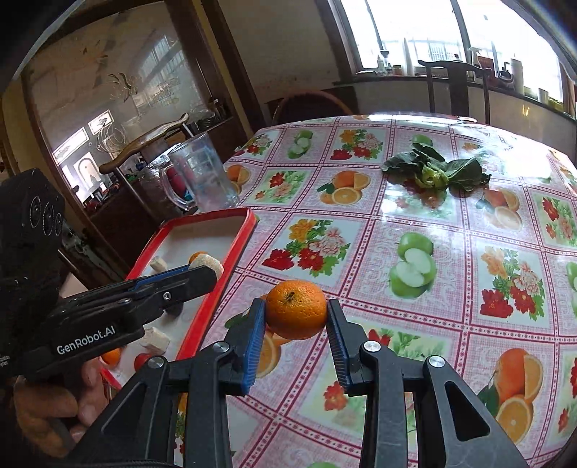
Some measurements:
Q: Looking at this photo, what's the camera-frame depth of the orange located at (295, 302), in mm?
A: 108 mm.
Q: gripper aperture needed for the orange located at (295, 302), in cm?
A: 3.1 cm.
